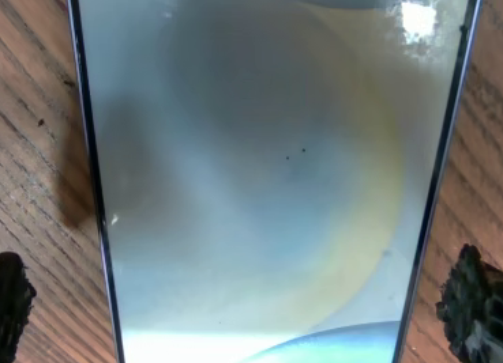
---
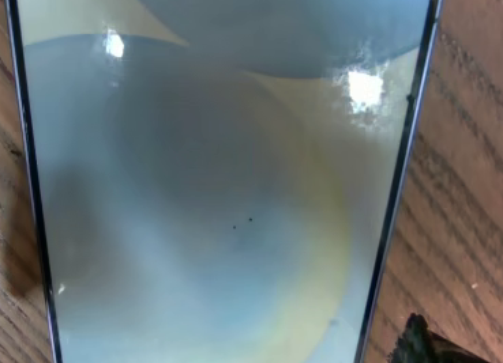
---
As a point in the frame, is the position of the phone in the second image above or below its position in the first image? Below.
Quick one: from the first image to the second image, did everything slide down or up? Down.
